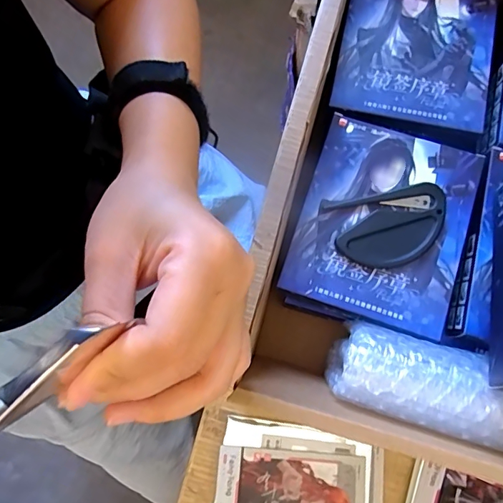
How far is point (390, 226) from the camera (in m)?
0.26
